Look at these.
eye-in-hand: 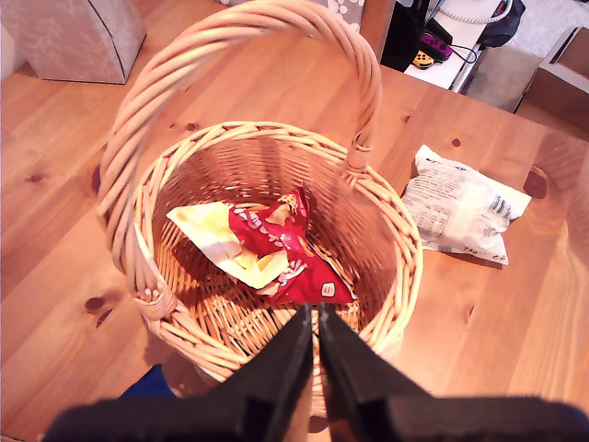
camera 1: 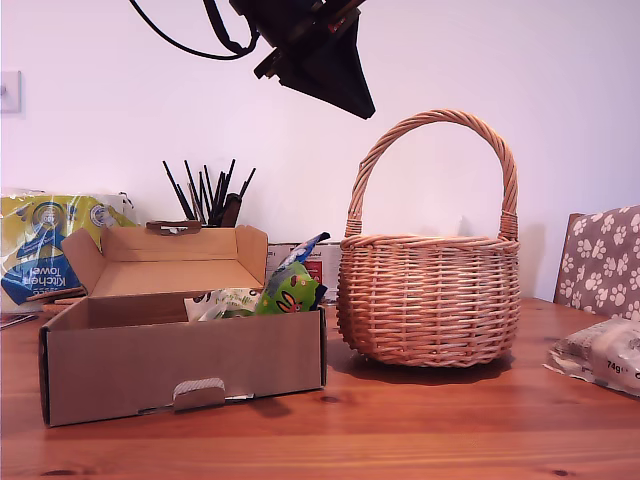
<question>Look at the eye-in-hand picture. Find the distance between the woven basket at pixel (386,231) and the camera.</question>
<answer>11 inches</answer>
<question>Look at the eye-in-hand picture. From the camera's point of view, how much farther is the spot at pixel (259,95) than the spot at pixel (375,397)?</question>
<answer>17 inches</answer>
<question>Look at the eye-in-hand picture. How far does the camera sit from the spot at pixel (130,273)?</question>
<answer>8 inches</answer>
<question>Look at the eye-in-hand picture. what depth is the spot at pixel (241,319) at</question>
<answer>14 inches</answer>
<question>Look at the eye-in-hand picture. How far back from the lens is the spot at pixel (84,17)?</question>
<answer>17 inches</answer>
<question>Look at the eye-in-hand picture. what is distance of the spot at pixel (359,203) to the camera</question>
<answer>12 inches</answer>
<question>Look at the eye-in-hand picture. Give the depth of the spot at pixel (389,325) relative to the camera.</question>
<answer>10 inches</answer>
